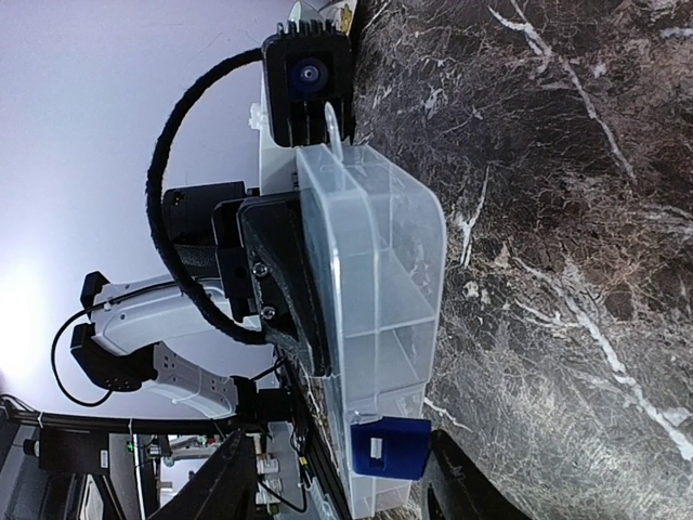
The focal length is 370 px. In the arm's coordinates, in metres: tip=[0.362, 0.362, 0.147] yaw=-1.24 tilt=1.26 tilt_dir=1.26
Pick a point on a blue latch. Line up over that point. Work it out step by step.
Blue latch: at (388, 446)
Spot straight below the gripper: (598, 383)
Gap right in the image ~ 0.014 m (as if seen from straight overhead; perspective puts the point's pixel left of the landing spot)
Gap up in the image ~ 0.004 m
Image right, in the arm's axes = (cos(yaw), sin(yaw)) = (cos(-1.24), sin(-1.24)) = (0.325, -0.946)
Image up, in the arm's axes = (-sin(yaw), cos(yaw)) = (0.946, 0.325)
Move = gap right * image right + gap up * image up = 0.014 * (0.325, -0.946) + 0.004 * (0.946, 0.325) = (0.008, -0.012) m
Target = tip + move = (0.362, 0.362) + (0.008, -0.012) = (0.370, 0.350) m
Distance to move = sqrt(0.008**2 + (-0.012)**2) = 0.014 m
Already lined up (within 0.02 m)? 0.014 < 0.02, so yes
